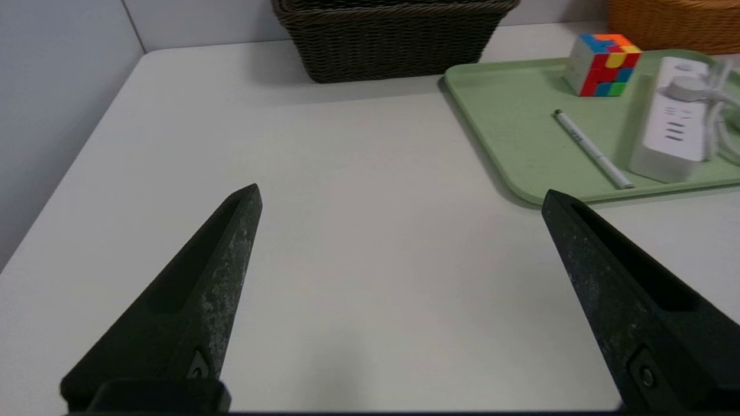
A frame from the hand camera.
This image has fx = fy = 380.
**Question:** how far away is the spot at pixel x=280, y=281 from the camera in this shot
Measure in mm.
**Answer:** 284mm

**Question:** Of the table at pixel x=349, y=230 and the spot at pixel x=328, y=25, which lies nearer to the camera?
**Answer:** the table at pixel x=349, y=230

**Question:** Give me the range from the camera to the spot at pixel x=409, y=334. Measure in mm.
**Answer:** 251mm

